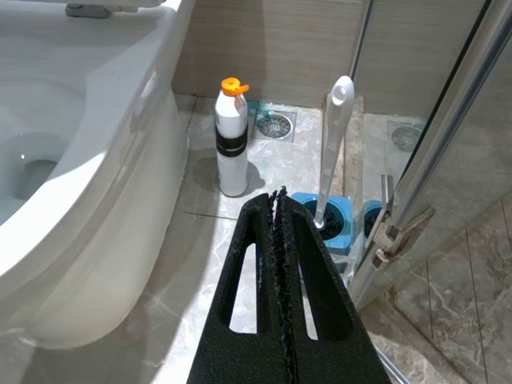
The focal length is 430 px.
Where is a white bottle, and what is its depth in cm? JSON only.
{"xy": [231, 140], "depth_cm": 69.9}
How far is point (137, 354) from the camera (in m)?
0.691
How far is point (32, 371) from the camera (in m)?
0.691
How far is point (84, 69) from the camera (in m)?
0.429
